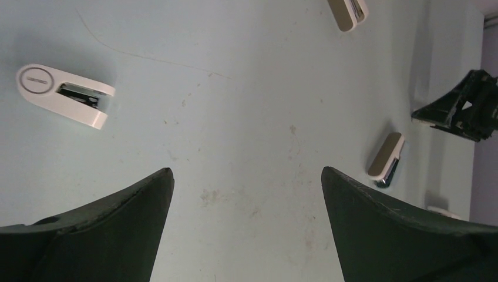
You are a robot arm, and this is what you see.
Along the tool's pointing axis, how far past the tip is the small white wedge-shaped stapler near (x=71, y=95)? About 0.087 m.
